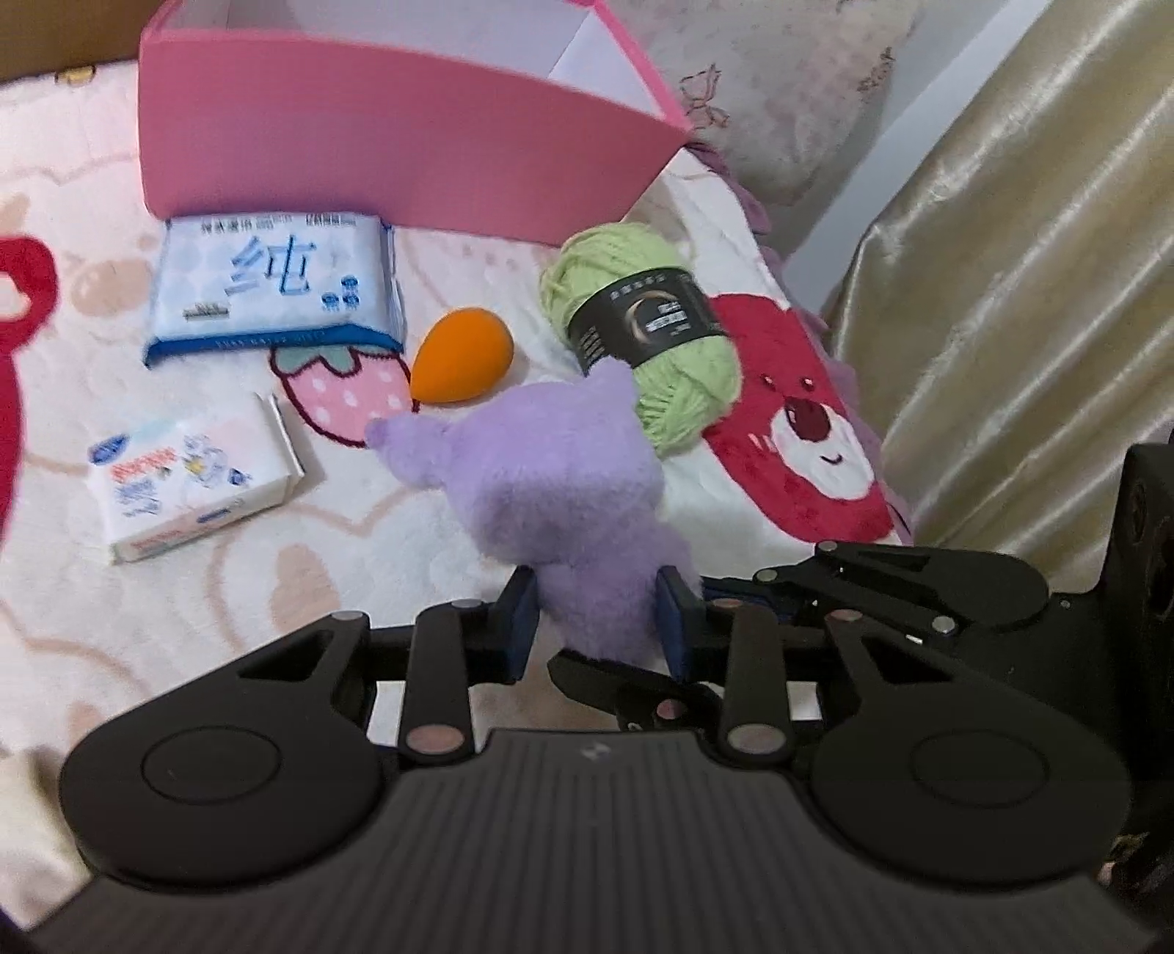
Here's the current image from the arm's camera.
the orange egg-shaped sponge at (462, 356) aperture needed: 4 cm
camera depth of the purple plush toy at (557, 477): 15 cm
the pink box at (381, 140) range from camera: 21 cm
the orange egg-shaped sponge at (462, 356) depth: 23 cm
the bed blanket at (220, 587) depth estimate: 16 cm
